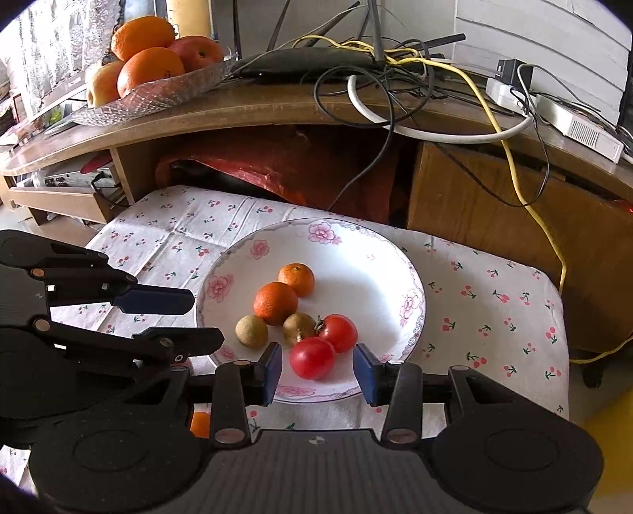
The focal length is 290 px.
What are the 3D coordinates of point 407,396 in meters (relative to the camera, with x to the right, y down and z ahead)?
(0.026, 0.034, 0.078)

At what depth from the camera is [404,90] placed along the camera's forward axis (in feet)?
0.83

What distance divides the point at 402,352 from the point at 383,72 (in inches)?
12.02

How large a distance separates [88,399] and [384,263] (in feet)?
0.79

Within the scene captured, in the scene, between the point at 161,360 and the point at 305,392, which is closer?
the point at 161,360

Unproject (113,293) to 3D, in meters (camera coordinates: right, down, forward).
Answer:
(-0.115, 0.008, 0.137)

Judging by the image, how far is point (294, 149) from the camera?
361 millimetres

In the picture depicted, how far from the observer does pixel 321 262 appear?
283 mm

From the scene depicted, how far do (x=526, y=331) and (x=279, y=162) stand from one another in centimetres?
34.0

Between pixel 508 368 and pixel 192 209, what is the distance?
1.321 ft

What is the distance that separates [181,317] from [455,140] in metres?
0.29

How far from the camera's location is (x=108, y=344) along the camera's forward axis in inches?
3.78

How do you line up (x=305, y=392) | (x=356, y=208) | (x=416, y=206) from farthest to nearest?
(x=356, y=208), (x=416, y=206), (x=305, y=392)

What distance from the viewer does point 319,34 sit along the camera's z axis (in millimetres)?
394

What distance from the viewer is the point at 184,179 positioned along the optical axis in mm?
401

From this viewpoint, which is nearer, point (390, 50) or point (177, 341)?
point (177, 341)

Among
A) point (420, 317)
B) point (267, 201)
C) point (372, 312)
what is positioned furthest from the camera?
point (267, 201)

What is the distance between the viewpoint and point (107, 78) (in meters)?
0.23

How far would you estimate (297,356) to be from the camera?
194 mm

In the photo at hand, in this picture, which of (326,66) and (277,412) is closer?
(277,412)

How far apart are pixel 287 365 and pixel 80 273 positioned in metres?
0.16

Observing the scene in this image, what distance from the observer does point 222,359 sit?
0.640ft

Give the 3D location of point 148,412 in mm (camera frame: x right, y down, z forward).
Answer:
(-40, 32, 56)
